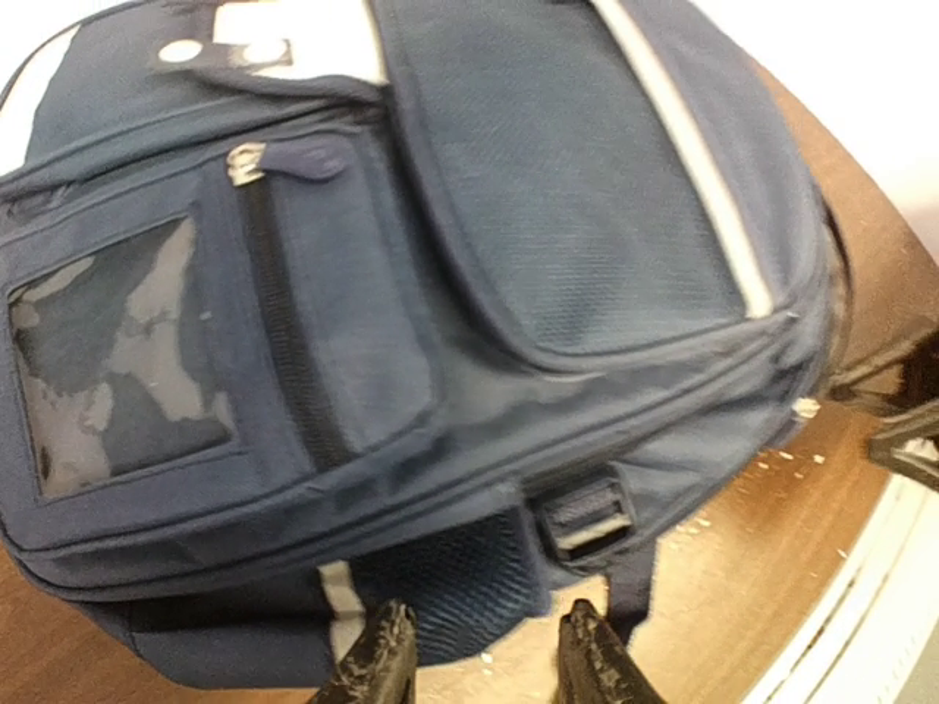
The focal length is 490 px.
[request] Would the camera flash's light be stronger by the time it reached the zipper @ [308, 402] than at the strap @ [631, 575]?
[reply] Yes
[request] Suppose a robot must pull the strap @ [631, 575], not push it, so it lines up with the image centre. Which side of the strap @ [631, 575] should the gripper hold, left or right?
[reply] Left
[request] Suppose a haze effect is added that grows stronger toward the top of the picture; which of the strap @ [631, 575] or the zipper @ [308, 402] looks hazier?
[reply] The zipper
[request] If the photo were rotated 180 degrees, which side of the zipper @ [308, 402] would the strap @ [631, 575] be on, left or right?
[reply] Left
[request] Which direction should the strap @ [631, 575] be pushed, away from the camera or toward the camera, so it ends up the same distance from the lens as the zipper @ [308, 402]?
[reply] Toward the camera
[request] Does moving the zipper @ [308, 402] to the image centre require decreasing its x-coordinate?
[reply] No
